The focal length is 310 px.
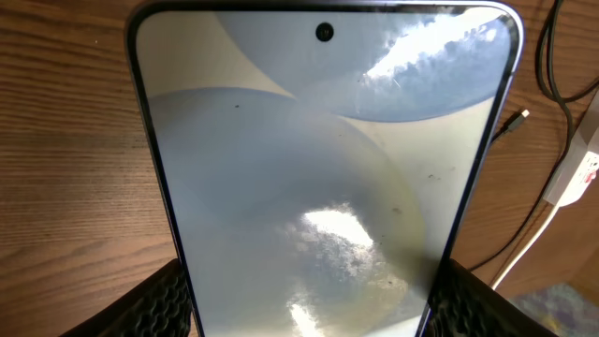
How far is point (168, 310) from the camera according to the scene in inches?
3.04

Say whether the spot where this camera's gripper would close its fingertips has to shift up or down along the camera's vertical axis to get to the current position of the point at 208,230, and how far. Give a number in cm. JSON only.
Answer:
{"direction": "up", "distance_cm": 1.8}

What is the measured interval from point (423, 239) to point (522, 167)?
421 mm

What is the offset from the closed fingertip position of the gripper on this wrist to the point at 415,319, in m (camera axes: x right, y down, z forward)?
(0.037, 0.014, 0.000)

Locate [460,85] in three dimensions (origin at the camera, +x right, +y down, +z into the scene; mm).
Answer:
(33, -17, 63)

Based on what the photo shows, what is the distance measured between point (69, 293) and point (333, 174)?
0.289 metres

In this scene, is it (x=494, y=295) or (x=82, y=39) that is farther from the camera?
(x=82, y=39)

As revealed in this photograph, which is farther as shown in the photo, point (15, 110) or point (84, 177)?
point (84, 177)

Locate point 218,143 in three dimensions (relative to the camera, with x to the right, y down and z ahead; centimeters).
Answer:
(-1.8, -0.6, 6.8)

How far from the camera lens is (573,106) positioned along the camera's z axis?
379 mm

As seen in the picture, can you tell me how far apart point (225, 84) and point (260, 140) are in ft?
0.046

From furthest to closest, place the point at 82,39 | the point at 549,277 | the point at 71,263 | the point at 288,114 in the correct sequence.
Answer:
the point at 549,277 > the point at 71,263 > the point at 82,39 > the point at 288,114

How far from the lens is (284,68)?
61 millimetres

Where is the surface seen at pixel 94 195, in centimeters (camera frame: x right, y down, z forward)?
(-14.9, 1.9, 21.8)

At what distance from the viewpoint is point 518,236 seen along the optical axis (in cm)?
51.3

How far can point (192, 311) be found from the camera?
9.4cm

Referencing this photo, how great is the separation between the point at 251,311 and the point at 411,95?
7.7 cm

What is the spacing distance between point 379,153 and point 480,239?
0.489m

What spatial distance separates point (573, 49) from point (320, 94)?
406 mm

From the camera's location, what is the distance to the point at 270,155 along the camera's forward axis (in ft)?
0.229

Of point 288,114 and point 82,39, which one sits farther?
point 82,39

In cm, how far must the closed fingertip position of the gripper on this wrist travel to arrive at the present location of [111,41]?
17.5

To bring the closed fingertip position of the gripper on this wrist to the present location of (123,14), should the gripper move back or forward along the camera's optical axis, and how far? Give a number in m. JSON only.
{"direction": "forward", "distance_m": 0.077}

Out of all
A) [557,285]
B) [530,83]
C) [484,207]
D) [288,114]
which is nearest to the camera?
[288,114]

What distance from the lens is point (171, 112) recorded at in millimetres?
65

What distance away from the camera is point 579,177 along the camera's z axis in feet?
1.395

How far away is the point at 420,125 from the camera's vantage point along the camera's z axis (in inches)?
2.62
